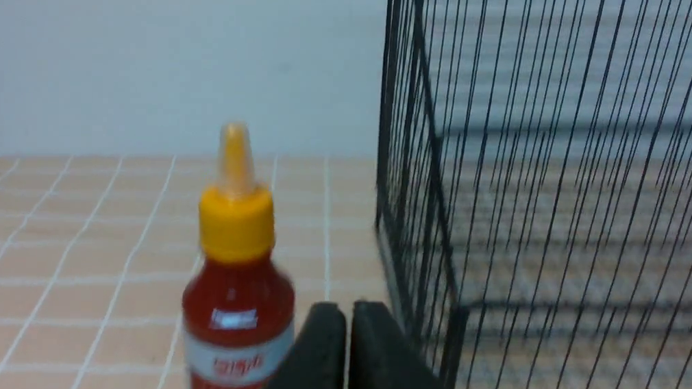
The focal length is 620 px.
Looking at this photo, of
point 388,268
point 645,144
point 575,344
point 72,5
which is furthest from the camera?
point 645,144

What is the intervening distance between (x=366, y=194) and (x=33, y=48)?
321 mm

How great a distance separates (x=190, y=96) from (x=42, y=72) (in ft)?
0.43

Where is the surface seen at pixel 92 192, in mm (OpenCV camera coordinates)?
(-221, -2, 538)

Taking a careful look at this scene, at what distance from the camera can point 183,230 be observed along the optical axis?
49.4 centimetres

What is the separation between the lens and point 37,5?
0.53 metres

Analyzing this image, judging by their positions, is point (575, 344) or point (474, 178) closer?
point (575, 344)

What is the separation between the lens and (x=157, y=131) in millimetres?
590

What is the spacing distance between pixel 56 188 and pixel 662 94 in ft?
1.84

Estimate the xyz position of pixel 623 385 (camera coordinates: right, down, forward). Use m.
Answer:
(0.167, 0.115, 0.379)

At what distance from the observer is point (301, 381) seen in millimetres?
85

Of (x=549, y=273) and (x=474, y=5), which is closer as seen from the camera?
(x=549, y=273)

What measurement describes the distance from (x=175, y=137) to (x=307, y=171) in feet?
0.43

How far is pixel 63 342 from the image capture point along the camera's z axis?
38.3 centimetres

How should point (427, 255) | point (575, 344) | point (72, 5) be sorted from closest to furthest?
1. point (427, 255)
2. point (575, 344)
3. point (72, 5)

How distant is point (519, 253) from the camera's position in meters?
0.48

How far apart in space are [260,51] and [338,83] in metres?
0.08

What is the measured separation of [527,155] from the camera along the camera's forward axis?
0.62 meters

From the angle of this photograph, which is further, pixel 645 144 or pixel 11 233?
pixel 645 144

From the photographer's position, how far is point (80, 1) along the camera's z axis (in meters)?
0.52

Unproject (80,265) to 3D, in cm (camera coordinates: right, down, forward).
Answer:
(-19.4, 5.2, 45.0)

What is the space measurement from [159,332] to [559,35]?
0.42 m

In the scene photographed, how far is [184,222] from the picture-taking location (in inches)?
19.83
